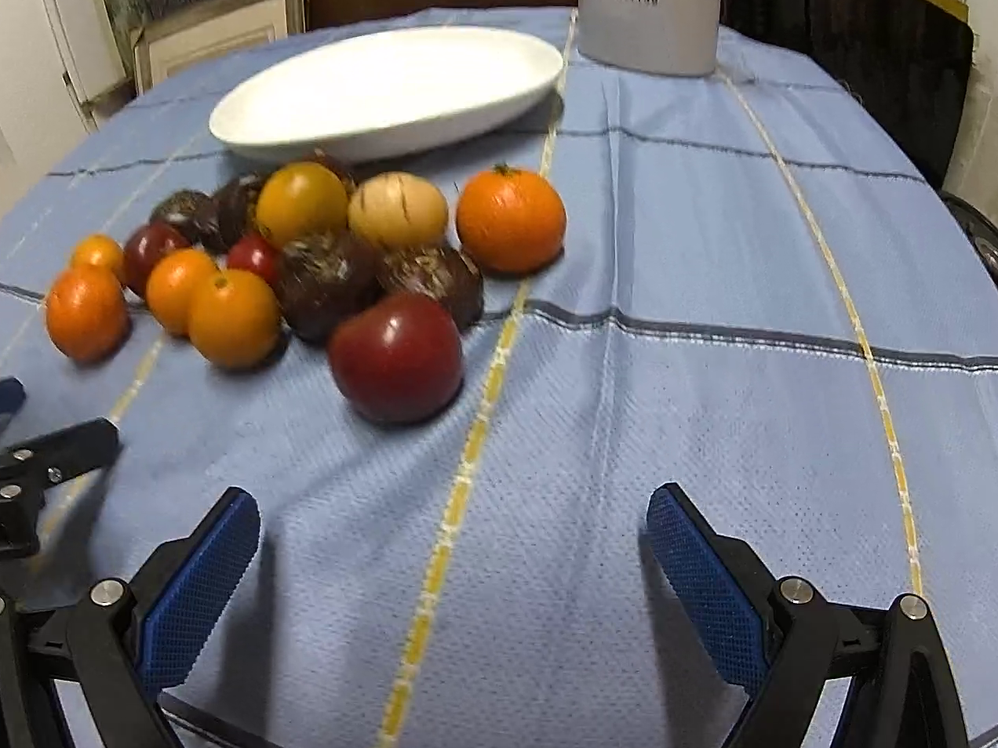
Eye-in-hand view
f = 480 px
The glossy dark red fruit at (394, 355) measures 3.8 cm across.
Between the glossy dark red fruit at (394, 355) and the white plate, the object deeper in the scene is the white plate.
